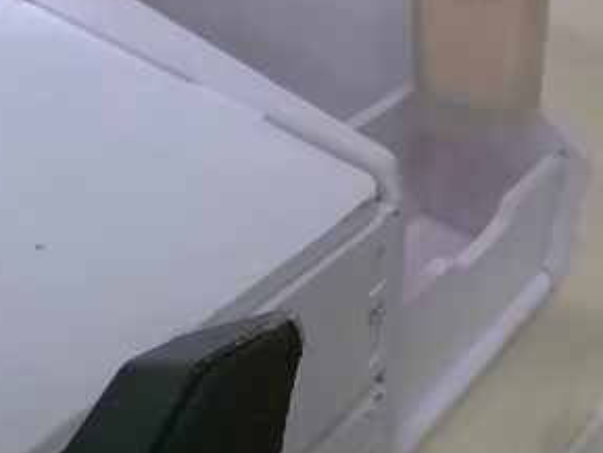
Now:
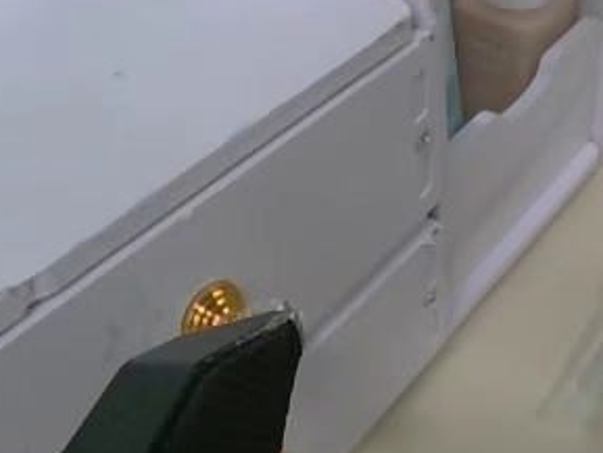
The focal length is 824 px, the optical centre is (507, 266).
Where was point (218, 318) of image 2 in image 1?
out of view
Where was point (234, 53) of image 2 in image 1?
[177, 225]
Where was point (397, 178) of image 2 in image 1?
[345, 355]
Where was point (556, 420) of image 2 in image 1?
out of view
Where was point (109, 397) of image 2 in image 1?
on the gripper
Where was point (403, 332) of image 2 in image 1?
out of view
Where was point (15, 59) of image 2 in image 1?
out of view
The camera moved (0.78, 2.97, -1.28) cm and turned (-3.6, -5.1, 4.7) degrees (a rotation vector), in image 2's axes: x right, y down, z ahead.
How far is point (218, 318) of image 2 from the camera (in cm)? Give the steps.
Match in image 1: out of view, so can't triangulate
Depth by eye ≈ 14.7 cm
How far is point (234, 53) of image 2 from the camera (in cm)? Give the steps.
Match in image 1: (177, 225)
Lens distortion: small
With the camera's turn undone = (177, 225) rotated by (3.6, 5.1, -4.7) degrees = (254, 199)
Parallax in y = 199 - 53 = 146 px
Pixels from centre = 199 - 266 = -67 px
Depth = (focal length * move down - pixels from centre * move ahead) / parallax = (824 * 2.97 - (-67) * (-1.28)) / 146 = (2447.28 - 85.76) / 146 = 2361.52 / 146 = 16.2 cm
